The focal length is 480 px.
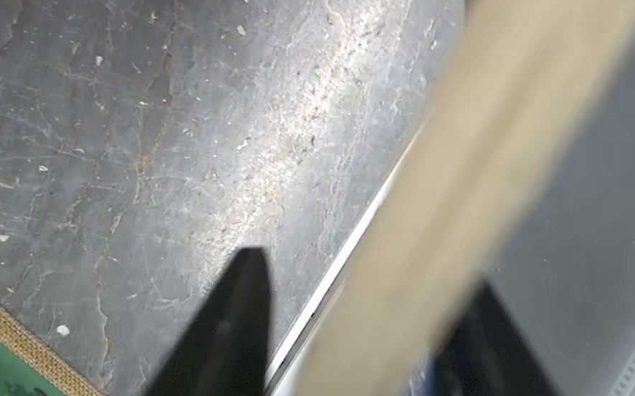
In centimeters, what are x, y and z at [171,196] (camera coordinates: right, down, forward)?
(-9.4, -0.3, 32.4)

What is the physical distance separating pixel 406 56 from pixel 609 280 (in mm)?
325

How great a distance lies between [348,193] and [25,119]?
0.212 meters

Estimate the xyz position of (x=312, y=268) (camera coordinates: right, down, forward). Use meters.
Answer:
(-0.002, 0.047, 0.366)

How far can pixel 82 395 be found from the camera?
12.85 inches

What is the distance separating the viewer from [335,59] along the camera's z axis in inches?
13.24

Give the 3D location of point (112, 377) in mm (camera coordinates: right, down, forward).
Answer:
(-133, 109, 341)

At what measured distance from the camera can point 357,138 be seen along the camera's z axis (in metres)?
0.355

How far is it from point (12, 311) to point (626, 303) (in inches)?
21.68

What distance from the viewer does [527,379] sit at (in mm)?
69

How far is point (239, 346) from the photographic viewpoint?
78 mm

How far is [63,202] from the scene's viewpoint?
31.0 cm

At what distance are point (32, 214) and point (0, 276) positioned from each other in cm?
3.9

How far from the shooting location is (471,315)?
0.077 m

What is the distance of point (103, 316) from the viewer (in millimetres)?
331

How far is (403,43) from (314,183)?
0.393 ft

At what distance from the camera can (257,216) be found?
34.4cm
